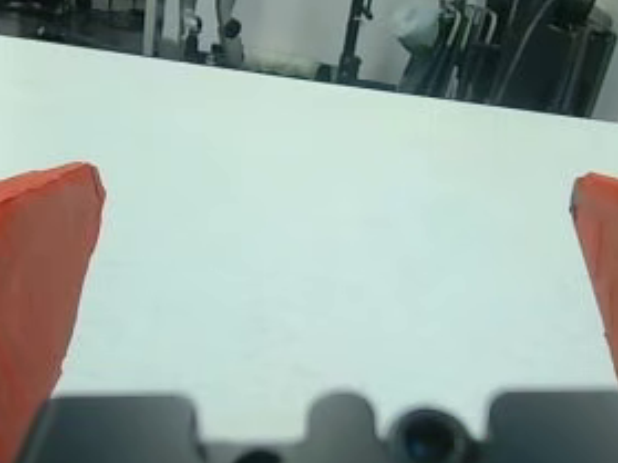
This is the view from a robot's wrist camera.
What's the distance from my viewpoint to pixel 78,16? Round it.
roughly 3.36m
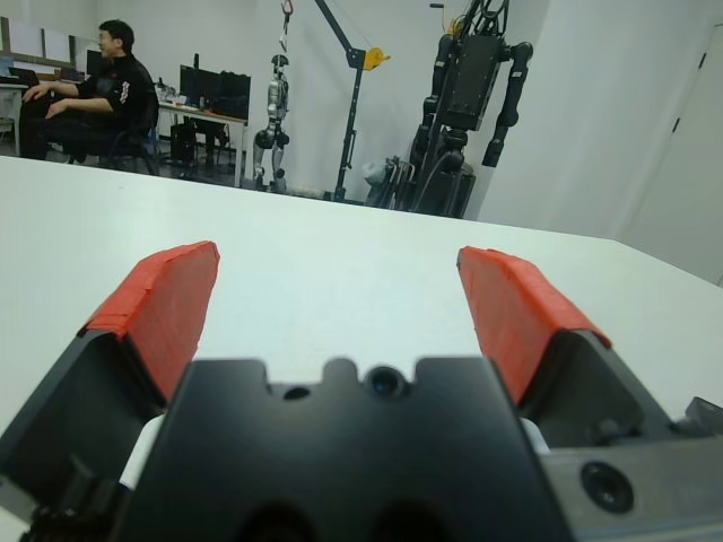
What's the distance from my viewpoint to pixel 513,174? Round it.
roughly 2.65m
